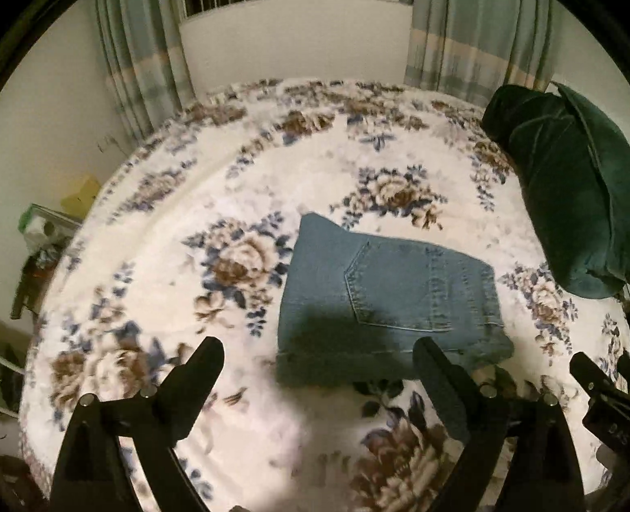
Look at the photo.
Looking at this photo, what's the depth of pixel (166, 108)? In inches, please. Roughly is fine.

56 in

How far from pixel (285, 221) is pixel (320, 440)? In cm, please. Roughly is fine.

32 cm

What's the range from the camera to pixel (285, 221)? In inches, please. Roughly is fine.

16 in

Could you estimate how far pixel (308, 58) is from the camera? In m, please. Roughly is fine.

1.24 m

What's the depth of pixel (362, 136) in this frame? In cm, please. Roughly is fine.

57 cm

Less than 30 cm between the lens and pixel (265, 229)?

No

